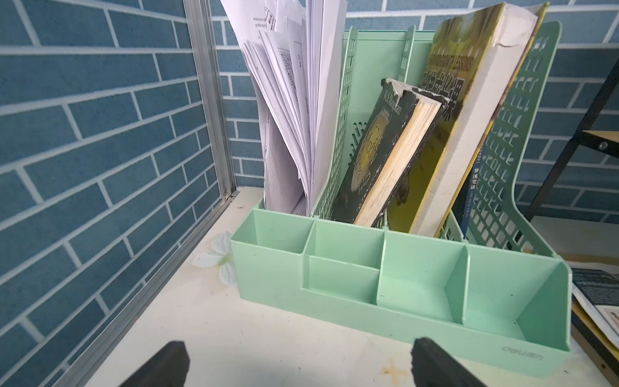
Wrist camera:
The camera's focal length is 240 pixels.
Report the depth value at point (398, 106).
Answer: 0.275 metres.
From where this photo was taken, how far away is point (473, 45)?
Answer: 0.261 metres.
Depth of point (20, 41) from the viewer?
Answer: 0.219 metres.
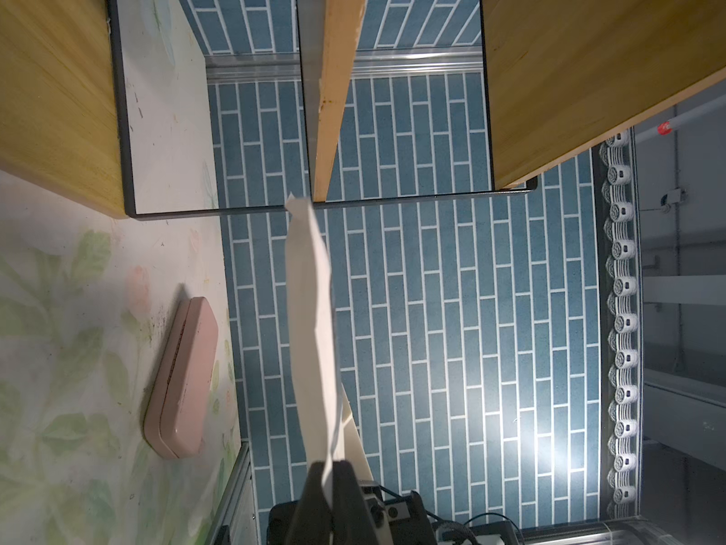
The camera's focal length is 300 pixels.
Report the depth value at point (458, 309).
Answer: 0.697 metres.
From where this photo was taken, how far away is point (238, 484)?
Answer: 0.516 metres.
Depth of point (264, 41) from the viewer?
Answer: 0.567 metres.
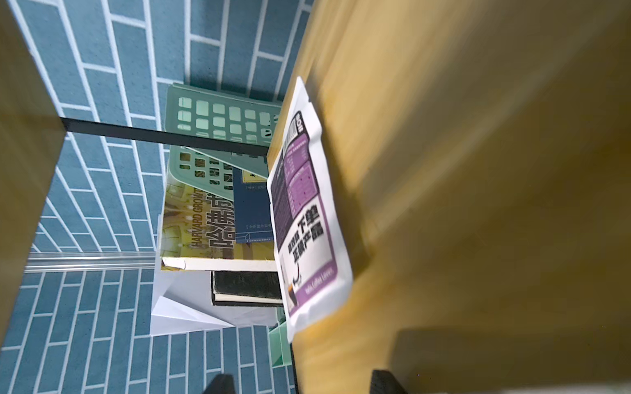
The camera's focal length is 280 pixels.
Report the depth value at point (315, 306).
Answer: 0.138 metres.
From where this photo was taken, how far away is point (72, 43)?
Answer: 0.316 metres.
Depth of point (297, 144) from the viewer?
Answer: 0.170 metres.
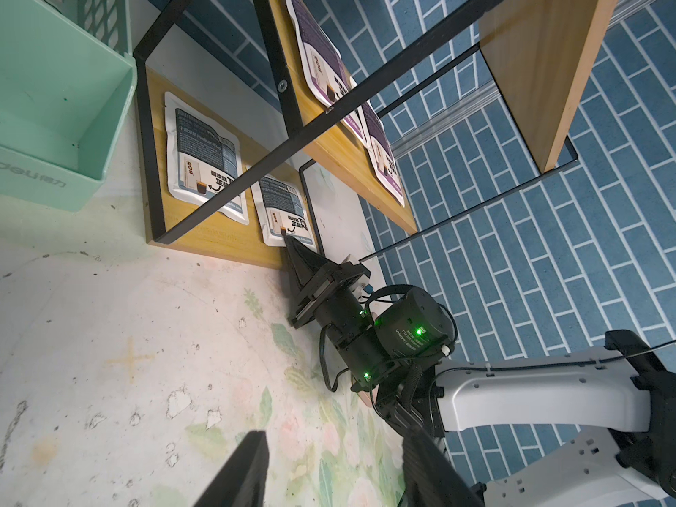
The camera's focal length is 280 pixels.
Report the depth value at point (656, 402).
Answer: 0.242 metres.
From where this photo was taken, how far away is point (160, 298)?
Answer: 0.239 metres.
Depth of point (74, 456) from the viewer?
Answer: 0.160 metres.
